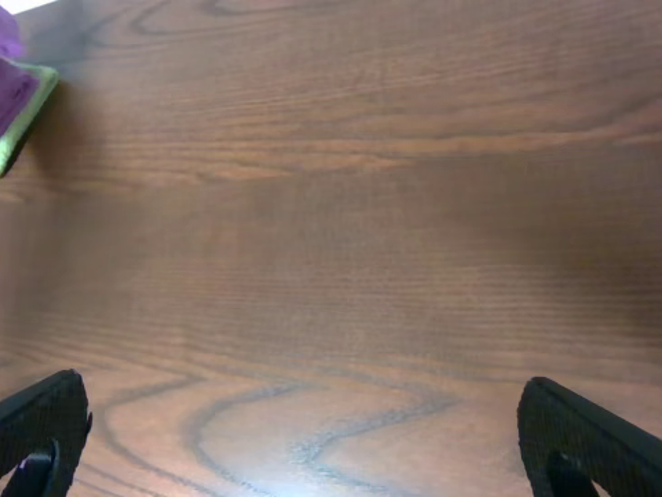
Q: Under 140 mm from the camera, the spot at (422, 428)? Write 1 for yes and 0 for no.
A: 0
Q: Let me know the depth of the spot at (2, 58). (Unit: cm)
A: 51.2 cm
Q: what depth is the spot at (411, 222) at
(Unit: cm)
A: 34.8 cm
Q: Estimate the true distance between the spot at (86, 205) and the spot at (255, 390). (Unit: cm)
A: 28.6 cm
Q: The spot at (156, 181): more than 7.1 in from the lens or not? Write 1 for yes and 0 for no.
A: 1
